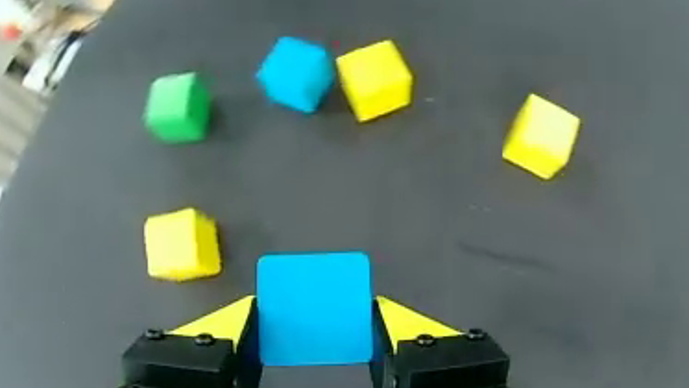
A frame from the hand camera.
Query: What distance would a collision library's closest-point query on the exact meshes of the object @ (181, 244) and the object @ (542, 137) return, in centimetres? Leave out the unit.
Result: 16.8
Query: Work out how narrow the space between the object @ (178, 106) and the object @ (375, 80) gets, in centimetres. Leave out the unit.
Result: 8.5
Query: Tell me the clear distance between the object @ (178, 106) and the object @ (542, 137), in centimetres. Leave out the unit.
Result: 18.0
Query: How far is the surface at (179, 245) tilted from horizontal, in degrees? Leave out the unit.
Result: 2
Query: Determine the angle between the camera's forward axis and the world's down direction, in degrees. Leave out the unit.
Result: 17
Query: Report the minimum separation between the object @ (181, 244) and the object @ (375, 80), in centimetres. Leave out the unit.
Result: 10.0
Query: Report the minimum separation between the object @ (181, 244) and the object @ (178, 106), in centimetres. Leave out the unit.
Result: 5.5
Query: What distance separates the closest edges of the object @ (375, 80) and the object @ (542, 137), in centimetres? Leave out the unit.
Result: 6.0
